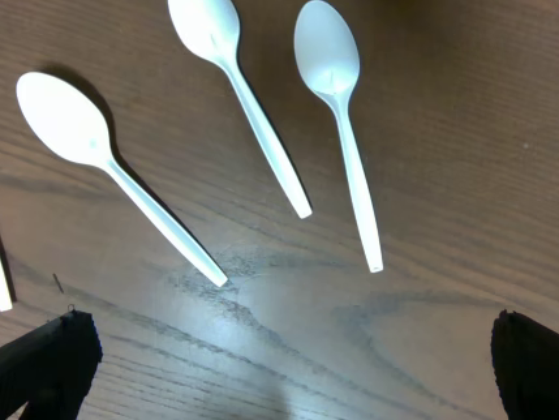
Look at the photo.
Operator: How far to the side of the end effector does the white utensil at x=203, y=15 lie?
a) left: 5 cm
b) right: 5 cm
Robot: a) left: 5 cm
Operator: How far to the side of the end effector does the white plastic spoon at x=326, y=43 lie?
a) left: 2 cm
b) right: 2 cm
Robot: b) right: 2 cm
Operator: Tell me whether the hand should shift up or down, as the wrist camera sees it, to point at the white plastic spoon at x=326, y=43.
a) up
b) down
Robot: a) up
Operator: Which way in the onboard image, up or down, gets the tool pointing at the white utensil at x=203, y=15?
a) down
b) up
Robot: b) up
